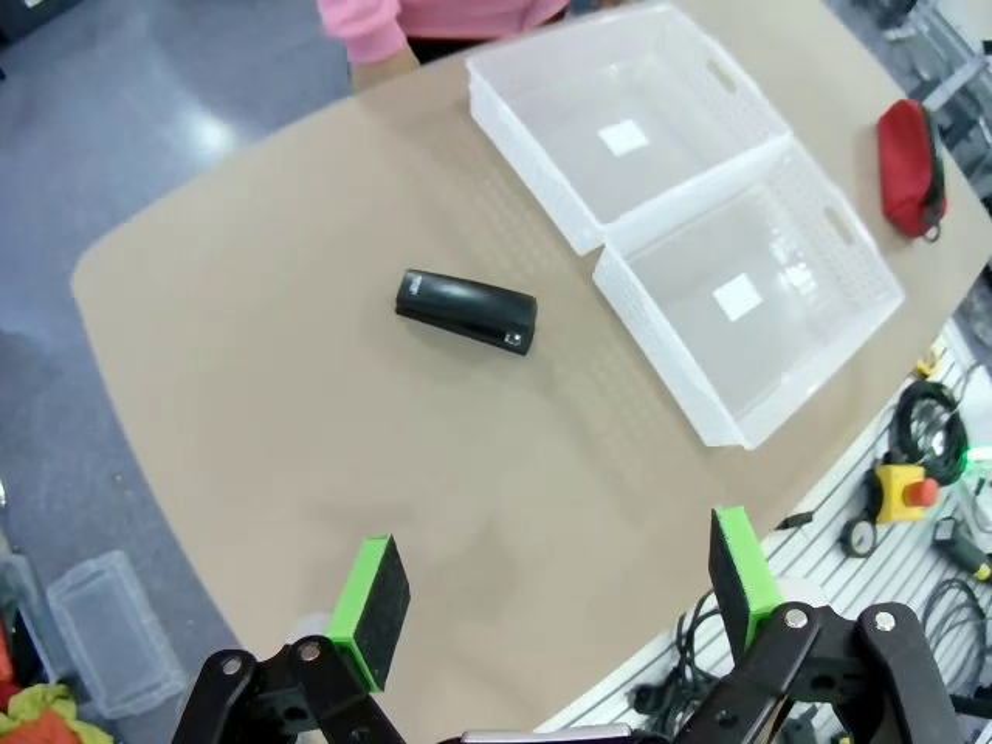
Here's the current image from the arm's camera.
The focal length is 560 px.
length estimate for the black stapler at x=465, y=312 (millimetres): 115
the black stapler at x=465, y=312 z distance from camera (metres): 0.443
